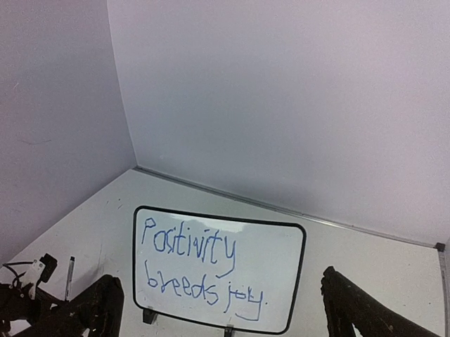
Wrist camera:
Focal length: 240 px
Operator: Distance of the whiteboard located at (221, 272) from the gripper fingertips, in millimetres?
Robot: 315 mm
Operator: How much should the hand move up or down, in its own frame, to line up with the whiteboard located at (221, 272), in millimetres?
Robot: 237 mm down
